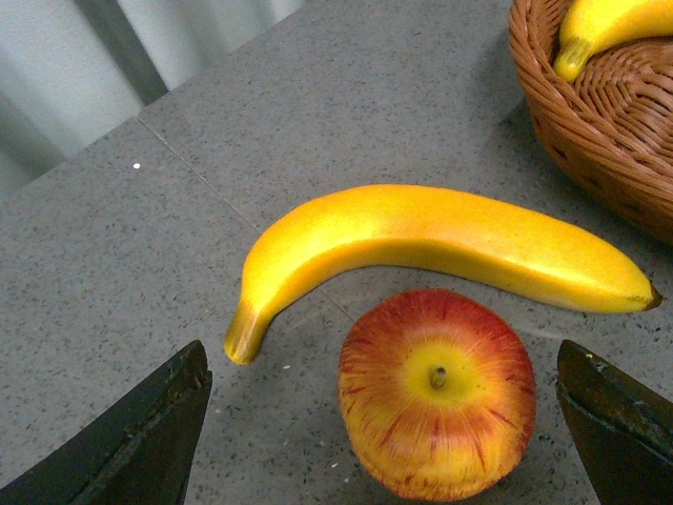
In the pointing direction, the distance still to close between the jaws and the wicker basket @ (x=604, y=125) is 10.4 centimetres.
Counting only the direction the gripper points, the banana @ (x=468, y=236) is ahead of the jaw tips by 9.3 centimetres.
In the gripper frame, the vertical correction needed to align with the wicker basket is 3.0 centimetres up.
For the fingers to line up with the banana @ (x=468, y=236), the hand should shift 5.1 centimetres to the right.
